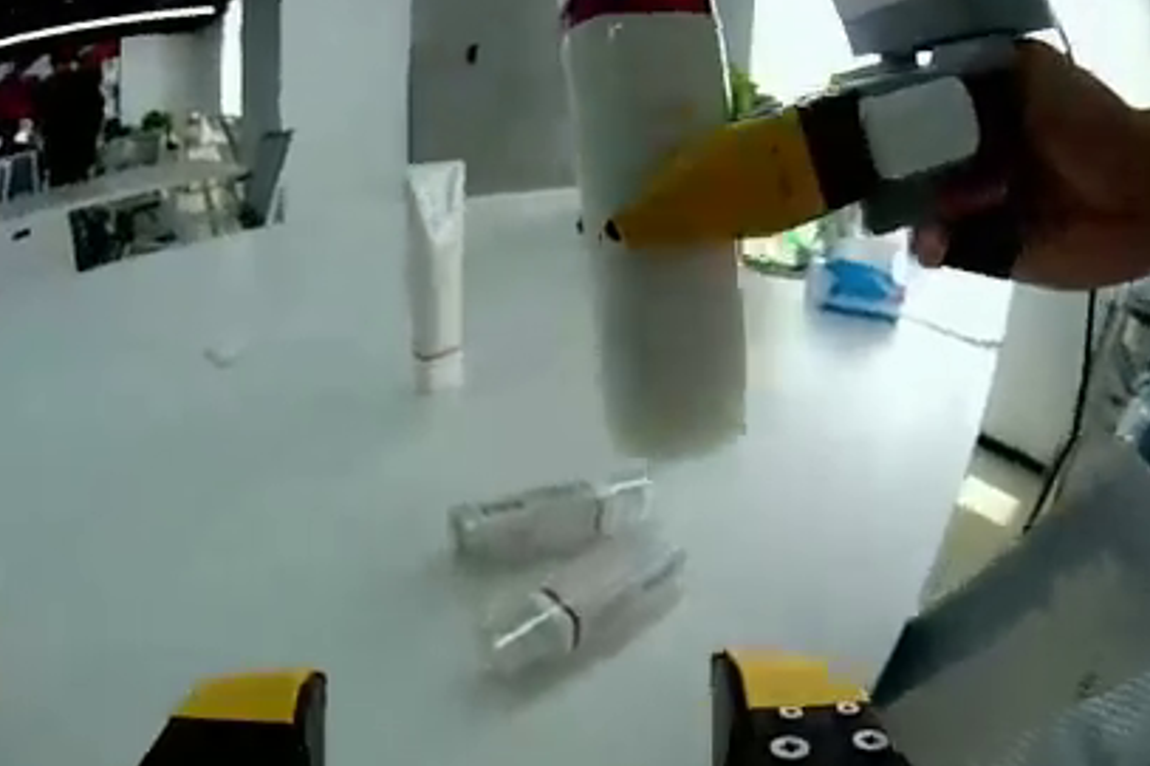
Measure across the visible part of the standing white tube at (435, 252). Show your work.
True size ≈ 18.1 cm
Edge pixels: (435, 165), (435, 388)
Apparent size = 388 - 165 = 223 px
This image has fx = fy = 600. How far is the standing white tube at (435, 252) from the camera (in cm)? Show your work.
Depth = focal length * true size / apparent size = 600 * 18.1 / 223 = 48.7 cm
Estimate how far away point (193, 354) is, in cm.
55.1
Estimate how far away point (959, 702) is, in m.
0.206
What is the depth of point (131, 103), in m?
4.230
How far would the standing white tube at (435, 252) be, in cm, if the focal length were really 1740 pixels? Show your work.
Depth = focal length * true size / apparent size = 1740 * 18.1 / 223 = 141.2 cm
